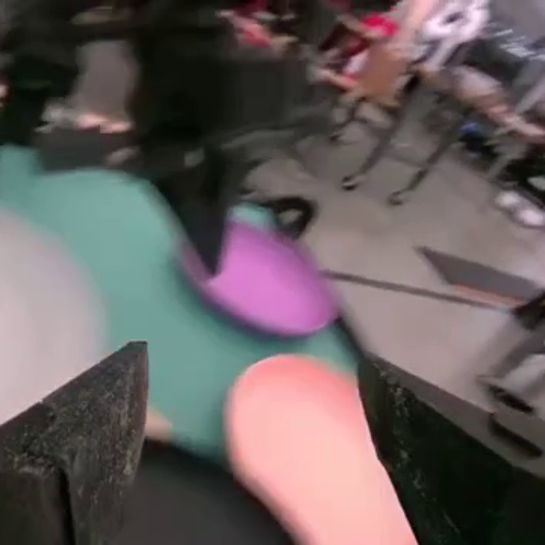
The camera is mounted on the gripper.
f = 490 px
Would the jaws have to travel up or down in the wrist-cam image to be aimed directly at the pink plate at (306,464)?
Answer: Down
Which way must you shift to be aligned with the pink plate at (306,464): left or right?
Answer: Right
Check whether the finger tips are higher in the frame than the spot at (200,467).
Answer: Yes
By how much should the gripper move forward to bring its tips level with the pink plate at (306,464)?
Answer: 229 mm
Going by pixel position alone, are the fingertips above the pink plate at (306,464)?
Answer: Yes
